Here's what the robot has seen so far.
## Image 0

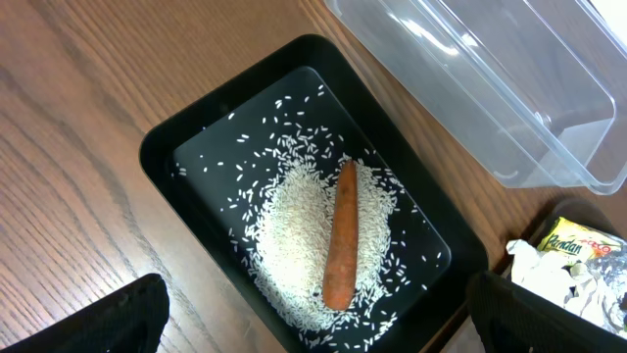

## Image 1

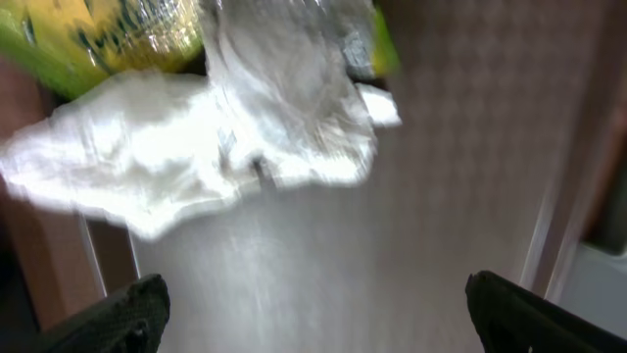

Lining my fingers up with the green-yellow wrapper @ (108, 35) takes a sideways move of 8 centimeters left.
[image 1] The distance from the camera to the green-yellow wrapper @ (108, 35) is 12 centimeters.
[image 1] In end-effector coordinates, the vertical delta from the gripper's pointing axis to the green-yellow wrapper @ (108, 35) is 7 centimeters up.
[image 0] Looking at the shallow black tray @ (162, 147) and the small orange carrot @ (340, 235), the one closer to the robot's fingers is the small orange carrot.
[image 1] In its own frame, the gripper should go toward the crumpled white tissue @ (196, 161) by 5 centimeters left and 2 centimeters up.
